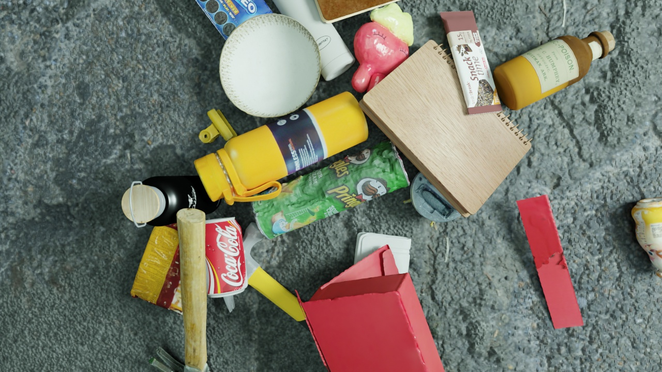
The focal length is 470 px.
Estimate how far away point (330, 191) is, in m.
0.643
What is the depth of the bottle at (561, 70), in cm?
65.6
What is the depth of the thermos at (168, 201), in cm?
61.4
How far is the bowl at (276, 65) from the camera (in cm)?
67.6
